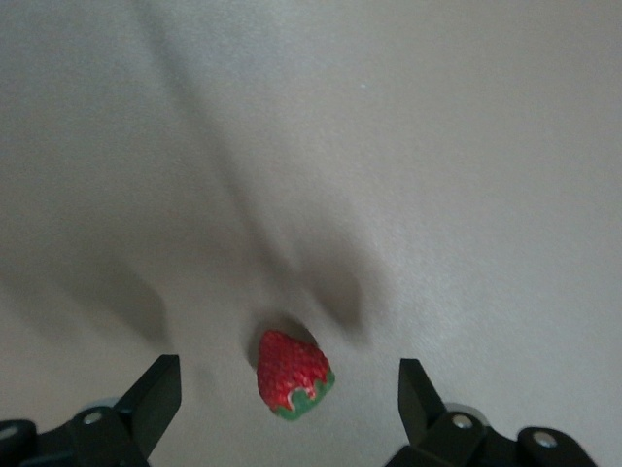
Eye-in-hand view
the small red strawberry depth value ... 6 inches
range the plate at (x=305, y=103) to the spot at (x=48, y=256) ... not in the image
